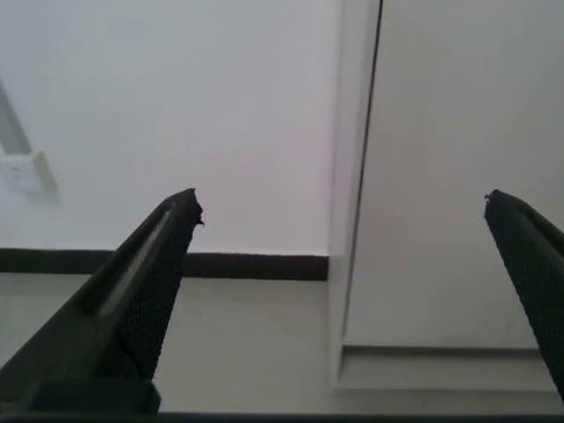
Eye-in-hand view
**Question:** If I'm looking through this camera, how far away is the white wall near (x=233, y=119)?
**Answer:** Somewhere near 21.3 in.

**Question:** How far from the camera would you say pixel (x=322, y=307) is?
**Answer:** 25.7 in, roughly.

**Question:** From the white wall near (x=233, y=119), how far is pixel (x=460, y=76)?
**Answer:** Estimated: 13.1 in.

